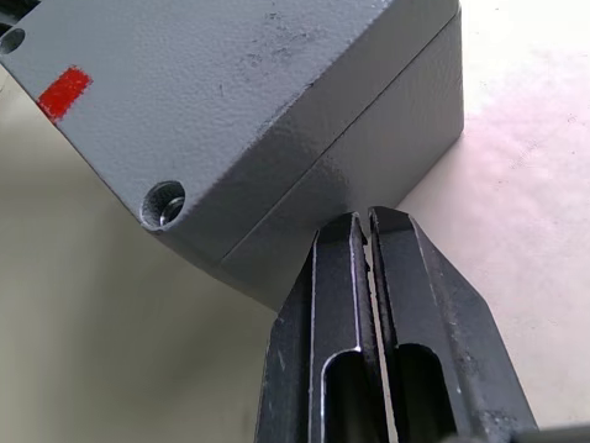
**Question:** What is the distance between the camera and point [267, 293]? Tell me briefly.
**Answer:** The range from the camera to point [267, 293] is 101 mm.

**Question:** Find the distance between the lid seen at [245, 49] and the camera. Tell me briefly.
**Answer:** In camera coordinates, the lid seen at [245, 49] has a depth of 82 mm.

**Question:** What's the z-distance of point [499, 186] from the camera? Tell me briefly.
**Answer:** From where the picture was taken, point [499, 186] is about 120 mm away.

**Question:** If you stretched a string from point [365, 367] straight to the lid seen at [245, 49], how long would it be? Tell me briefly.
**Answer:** Measured point to point, point [365, 367] and the lid seen at [245, 49] are 54 mm apart.

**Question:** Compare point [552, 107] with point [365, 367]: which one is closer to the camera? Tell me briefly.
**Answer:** In the depth comparison of point [552, 107] and point [365, 367], the closer one is point [365, 367].

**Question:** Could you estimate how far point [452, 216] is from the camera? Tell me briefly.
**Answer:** Looking through the camera, point [452, 216] is about 121 mm away.

